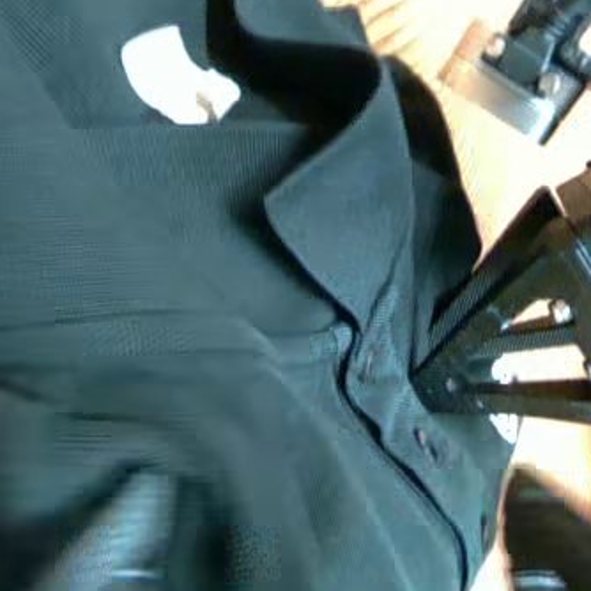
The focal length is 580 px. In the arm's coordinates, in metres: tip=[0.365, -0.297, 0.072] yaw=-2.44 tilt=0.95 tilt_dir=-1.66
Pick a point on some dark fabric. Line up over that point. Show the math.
Dark fabric: pixel (183, 276)
Going straight down, the gripper lands at: (222, 459)
Error right in the picture ≈ -0.007 m
Error up in the picture ≈ 0.038 m
Picture right, in the arm's axes = (cos(yaw), sin(yaw)) = (cos(-2.44), sin(-2.44)) = (-0.764, -0.645)
Picture up, in the arm's axes = (-sin(yaw), cos(yaw)) = (0.645, -0.764)
Move = error right × picture right + error up × picture up = -0.007 × (-0.764, -0.645) + 0.038 × (0.645, -0.764) = (0.030, -0.025) m
Target = tip + move = (0.365, -0.297) + (0.030, -0.025) = (0.395, -0.322) m
Length of the move = √(0.030² + (-0.025)²) = 0.039 m
Lined up before the move (within 0.02 m)? 0.039 ≥ 0.02, so no
